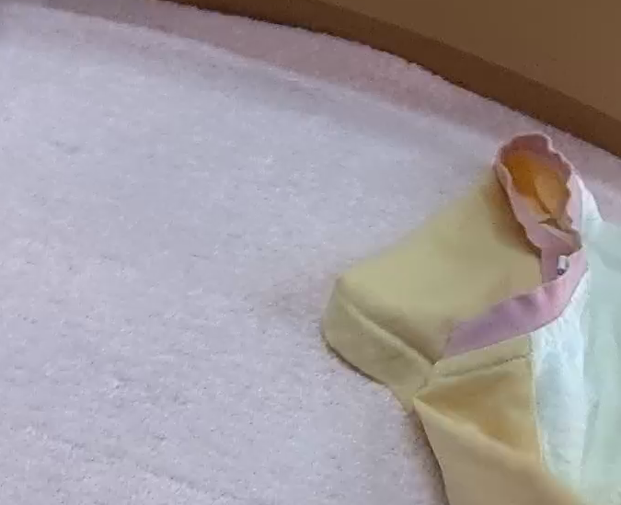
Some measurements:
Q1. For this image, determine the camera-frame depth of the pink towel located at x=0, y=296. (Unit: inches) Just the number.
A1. 9.5

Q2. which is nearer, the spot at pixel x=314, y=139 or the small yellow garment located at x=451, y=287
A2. small yellow garment located at x=451, y=287

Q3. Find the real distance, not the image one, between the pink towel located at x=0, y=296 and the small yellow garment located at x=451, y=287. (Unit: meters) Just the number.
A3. 0.177

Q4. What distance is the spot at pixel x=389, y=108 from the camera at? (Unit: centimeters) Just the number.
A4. 34.4

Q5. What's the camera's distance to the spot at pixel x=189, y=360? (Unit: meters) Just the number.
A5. 0.250

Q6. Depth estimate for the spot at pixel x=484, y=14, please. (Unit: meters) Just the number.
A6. 0.312

